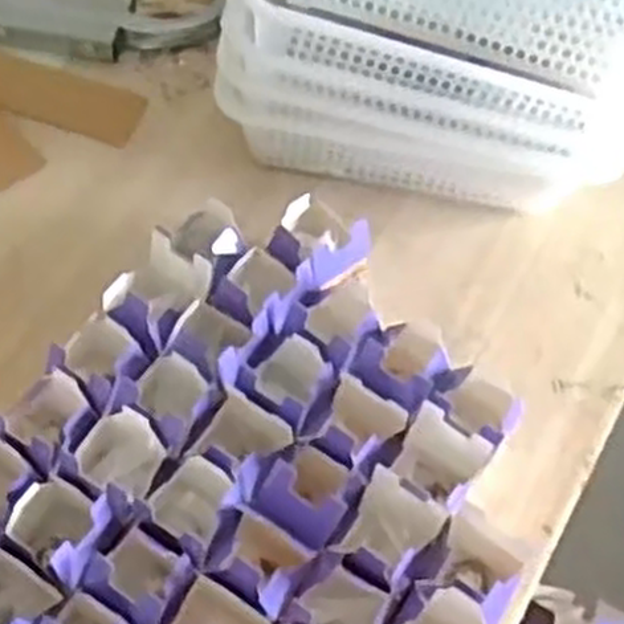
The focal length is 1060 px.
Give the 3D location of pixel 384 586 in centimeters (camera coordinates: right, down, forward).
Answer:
(4.7, 18.0, 70.4)

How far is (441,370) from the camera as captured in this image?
0.804m

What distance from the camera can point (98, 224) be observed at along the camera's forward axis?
0.941 metres

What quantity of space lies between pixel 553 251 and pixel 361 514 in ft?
1.151

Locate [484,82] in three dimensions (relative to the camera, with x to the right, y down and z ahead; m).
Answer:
(0.135, -0.181, 0.844)

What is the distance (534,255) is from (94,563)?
0.498 m

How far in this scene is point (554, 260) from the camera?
0.969 metres

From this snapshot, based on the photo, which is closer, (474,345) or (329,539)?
(329,539)

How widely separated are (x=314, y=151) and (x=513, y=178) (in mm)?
173

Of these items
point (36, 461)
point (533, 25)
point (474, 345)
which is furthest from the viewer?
point (474, 345)

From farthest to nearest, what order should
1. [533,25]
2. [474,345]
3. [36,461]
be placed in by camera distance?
[474,345] → [533,25] → [36,461]

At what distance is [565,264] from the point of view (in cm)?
96.7

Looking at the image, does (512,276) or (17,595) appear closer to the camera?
(17,595)

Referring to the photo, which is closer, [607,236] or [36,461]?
[36,461]

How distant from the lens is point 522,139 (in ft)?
2.856

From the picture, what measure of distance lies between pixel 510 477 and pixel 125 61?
53.7cm

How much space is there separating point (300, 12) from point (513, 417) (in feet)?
1.163

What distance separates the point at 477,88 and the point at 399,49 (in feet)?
0.227

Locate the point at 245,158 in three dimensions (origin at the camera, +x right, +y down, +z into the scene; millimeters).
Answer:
(-63, -145, 994)

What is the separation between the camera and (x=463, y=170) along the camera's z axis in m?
0.908

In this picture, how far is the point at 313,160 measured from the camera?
3.156ft

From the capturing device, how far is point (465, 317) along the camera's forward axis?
0.924 m

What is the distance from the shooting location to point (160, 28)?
1042mm
